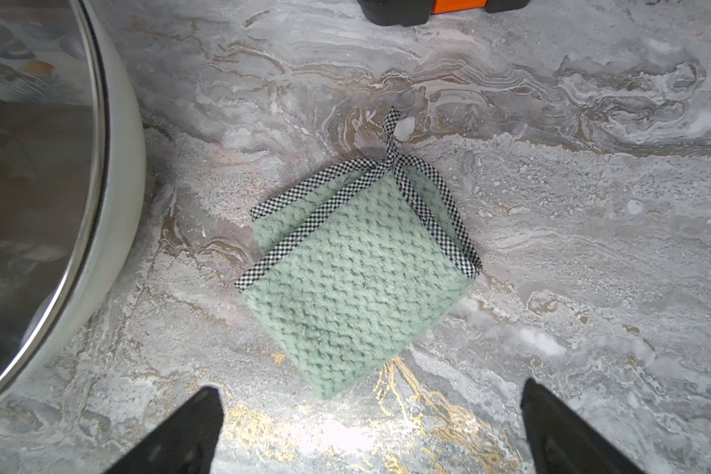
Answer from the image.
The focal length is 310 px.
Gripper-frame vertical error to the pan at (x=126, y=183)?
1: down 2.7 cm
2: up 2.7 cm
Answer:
2
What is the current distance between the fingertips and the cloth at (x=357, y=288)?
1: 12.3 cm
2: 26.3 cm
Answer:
1
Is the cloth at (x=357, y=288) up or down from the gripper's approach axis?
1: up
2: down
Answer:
2
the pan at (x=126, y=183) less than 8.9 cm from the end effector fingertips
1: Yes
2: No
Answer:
2
